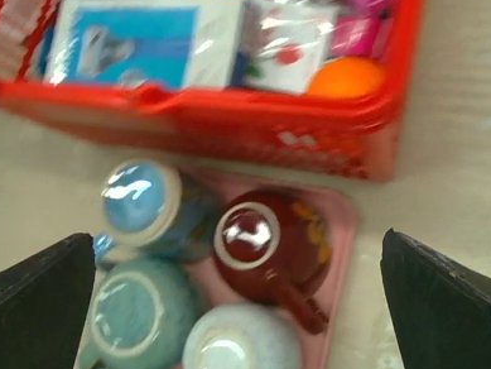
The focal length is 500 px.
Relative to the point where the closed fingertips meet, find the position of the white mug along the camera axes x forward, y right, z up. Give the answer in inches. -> (9.2, 0.2, -4.4)
